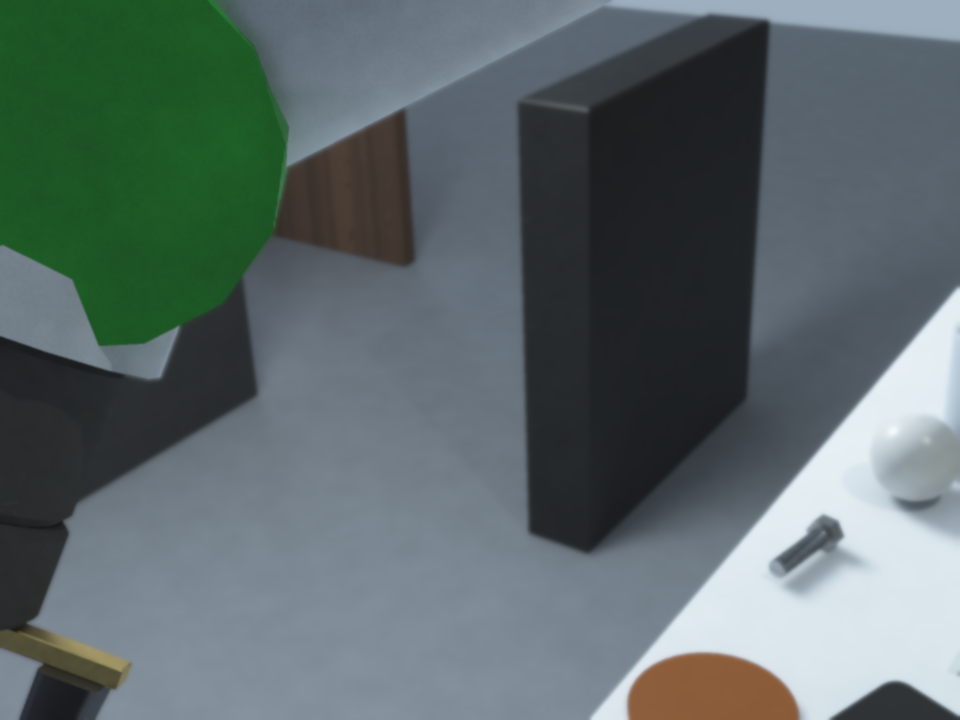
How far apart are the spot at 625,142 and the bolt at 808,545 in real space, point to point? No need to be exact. 115 cm
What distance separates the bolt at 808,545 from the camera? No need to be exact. 78 cm
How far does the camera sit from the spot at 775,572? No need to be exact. 77 cm
